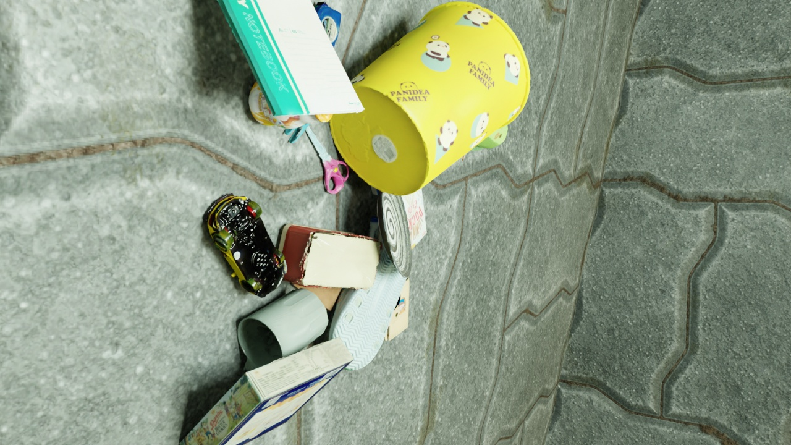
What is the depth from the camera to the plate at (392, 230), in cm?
95.4
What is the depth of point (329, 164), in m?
0.850
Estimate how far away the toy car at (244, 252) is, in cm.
74.0
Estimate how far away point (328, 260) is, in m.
0.820
